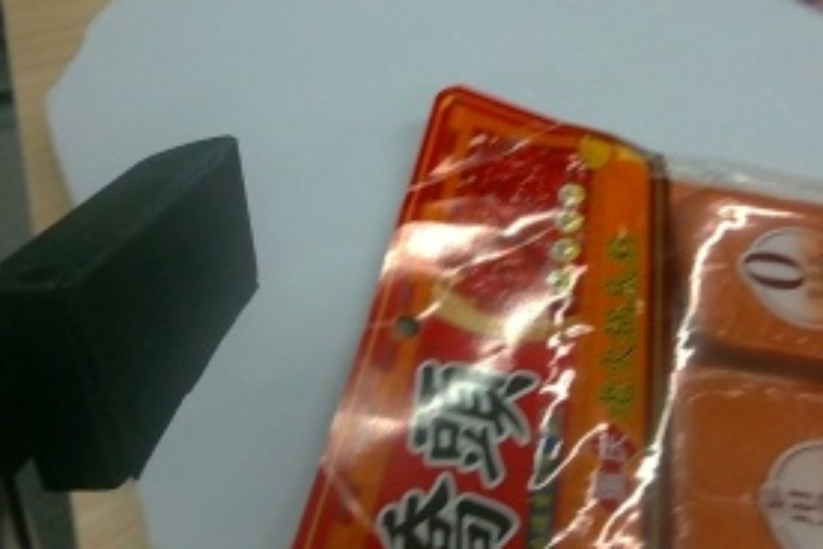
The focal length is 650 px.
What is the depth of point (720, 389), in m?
0.17
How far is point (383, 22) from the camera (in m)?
0.29
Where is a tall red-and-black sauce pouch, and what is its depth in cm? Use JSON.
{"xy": [490, 455], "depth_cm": 16.7}
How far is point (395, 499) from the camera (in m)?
0.16
